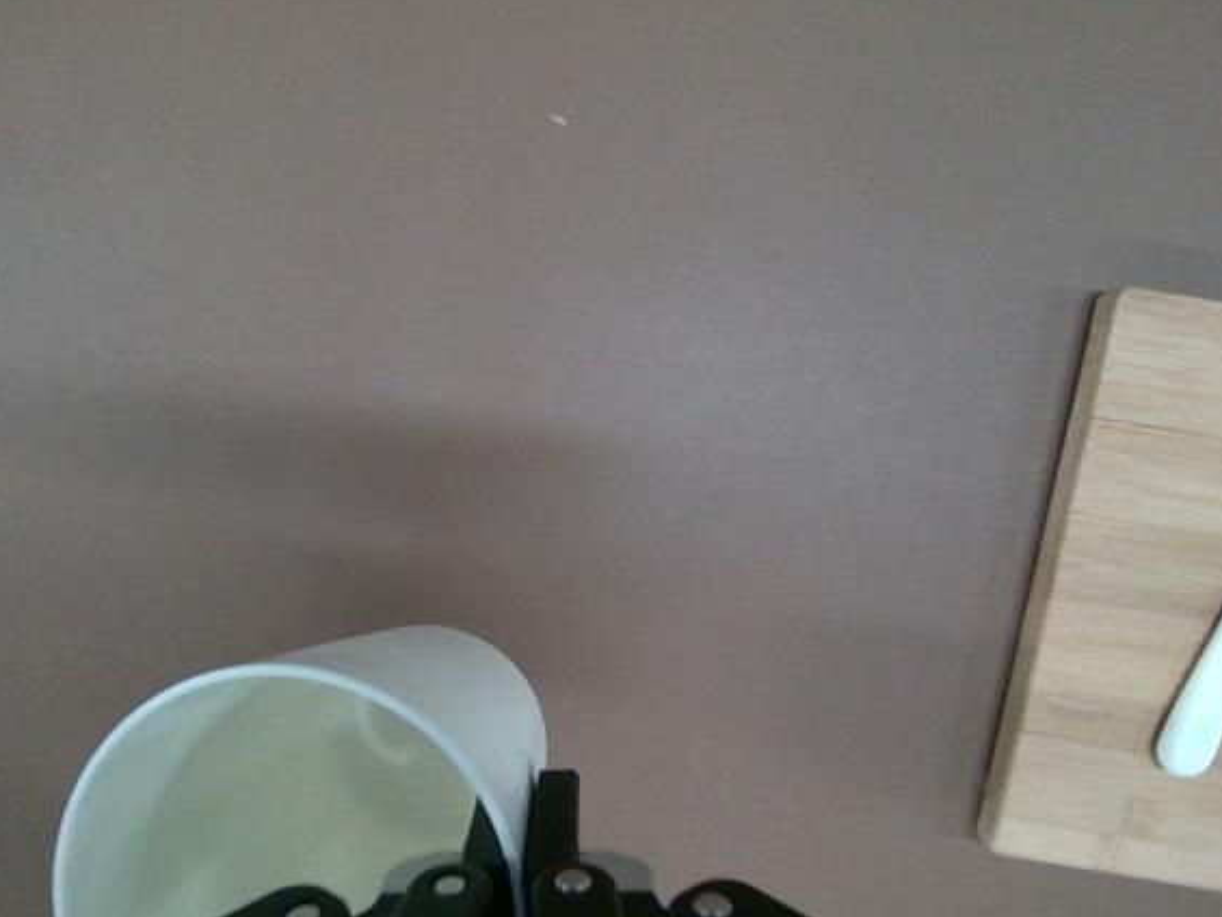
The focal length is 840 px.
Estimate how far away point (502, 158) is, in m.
0.333
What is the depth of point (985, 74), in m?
0.328
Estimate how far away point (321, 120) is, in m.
0.332
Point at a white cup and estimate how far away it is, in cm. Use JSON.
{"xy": [331, 764], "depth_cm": 20.0}
